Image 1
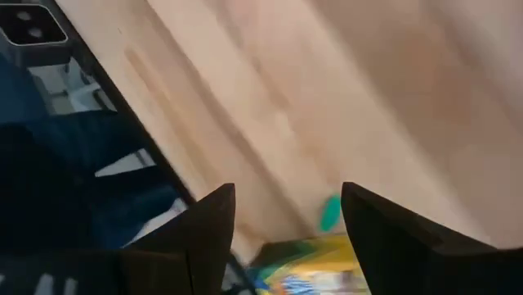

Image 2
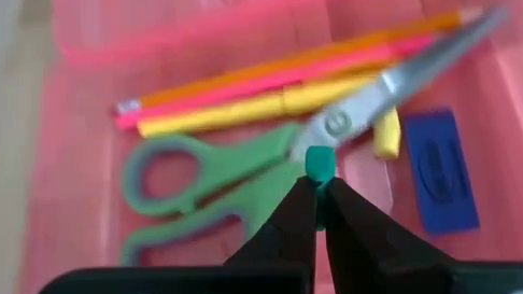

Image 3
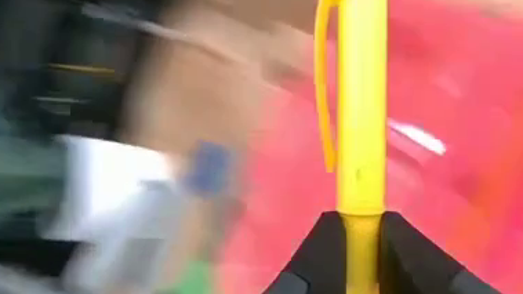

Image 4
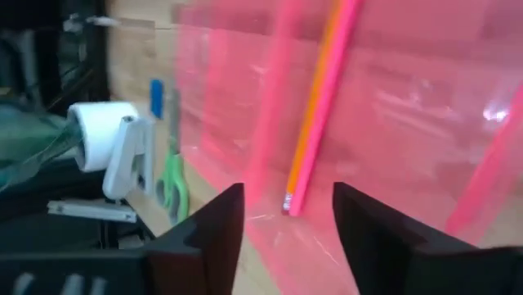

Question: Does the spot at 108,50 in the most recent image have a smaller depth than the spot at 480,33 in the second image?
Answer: No

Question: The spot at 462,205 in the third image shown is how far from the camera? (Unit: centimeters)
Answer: 18.7 centimeters

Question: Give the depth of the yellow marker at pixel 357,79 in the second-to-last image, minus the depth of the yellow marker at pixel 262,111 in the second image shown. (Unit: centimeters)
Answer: -6.5 centimeters

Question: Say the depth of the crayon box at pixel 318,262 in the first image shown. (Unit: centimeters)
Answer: 17.6 centimeters

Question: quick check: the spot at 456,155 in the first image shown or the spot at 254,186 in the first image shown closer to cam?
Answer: The spot at 456,155 in the first image shown

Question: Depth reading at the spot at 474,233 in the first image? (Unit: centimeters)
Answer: 13.4 centimeters

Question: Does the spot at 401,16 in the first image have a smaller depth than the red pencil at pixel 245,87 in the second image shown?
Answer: Yes

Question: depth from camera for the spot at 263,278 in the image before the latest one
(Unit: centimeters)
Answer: 28.5 centimeters

